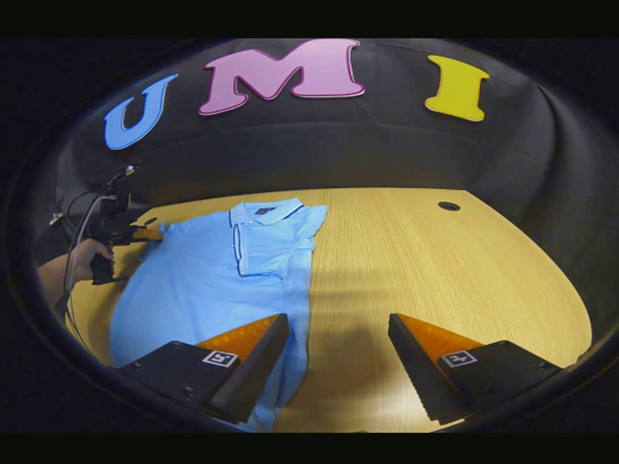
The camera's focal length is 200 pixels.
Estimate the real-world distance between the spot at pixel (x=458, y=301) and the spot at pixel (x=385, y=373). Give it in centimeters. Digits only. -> 13.3
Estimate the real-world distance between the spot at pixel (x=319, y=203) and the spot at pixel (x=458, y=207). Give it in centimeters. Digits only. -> 35.5
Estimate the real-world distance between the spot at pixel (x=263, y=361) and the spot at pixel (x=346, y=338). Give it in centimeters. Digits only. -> 11.1
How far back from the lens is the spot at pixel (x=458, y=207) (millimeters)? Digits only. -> 380
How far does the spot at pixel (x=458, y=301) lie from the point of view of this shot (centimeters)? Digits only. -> 16.6
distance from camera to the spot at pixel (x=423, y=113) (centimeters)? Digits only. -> 31.6
